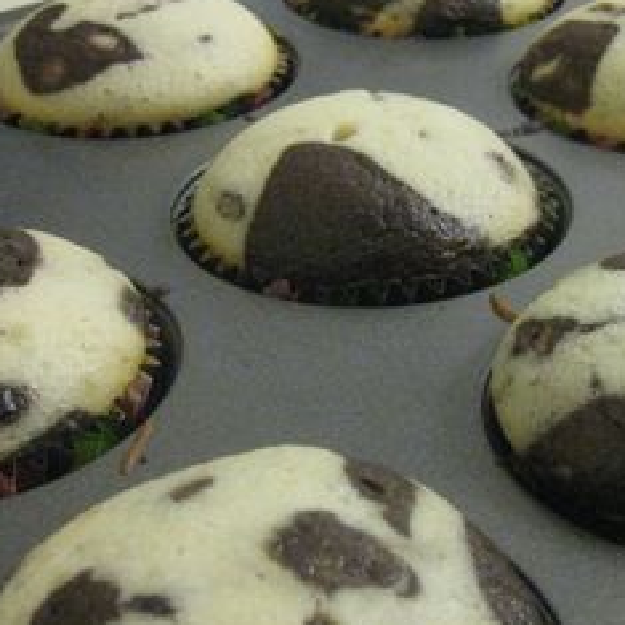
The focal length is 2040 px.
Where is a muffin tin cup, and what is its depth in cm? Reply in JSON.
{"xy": [397, 285], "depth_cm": 34.0}
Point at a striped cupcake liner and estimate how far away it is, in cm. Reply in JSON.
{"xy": [144, 131], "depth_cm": 38.3}
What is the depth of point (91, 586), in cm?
25.4
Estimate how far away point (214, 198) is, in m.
0.348
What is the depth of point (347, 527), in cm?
26.1
